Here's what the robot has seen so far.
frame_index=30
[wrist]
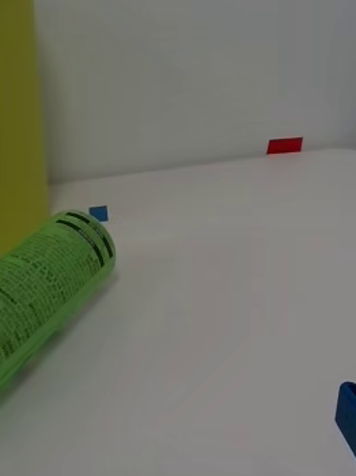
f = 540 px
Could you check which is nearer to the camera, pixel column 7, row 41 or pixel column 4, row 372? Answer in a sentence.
That's pixel column 4, row 372.
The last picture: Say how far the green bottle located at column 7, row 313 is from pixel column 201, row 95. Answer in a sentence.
I'd say 40.4cm.
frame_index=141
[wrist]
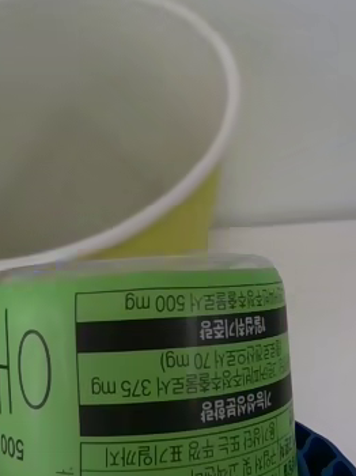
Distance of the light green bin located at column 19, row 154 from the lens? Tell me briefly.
39.4cm, roughly.
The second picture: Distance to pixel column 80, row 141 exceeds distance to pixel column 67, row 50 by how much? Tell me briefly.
Estimated 5.8cm.
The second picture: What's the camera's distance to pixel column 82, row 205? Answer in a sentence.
It's 44.8cm away.
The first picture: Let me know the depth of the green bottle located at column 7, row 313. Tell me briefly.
Roughly 30.5cm from the viewpoint.
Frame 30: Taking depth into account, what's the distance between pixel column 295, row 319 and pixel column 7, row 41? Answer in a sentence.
I get 30.0cm.
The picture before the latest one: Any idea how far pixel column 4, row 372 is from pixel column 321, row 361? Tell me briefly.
Estimated: 19.3cm.
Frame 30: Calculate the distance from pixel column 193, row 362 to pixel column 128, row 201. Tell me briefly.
Estimated: 26.6cm.
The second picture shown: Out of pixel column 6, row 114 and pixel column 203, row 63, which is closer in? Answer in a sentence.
I'd say pixel column 203, row 63.
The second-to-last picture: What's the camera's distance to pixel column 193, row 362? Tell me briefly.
33.9cm.
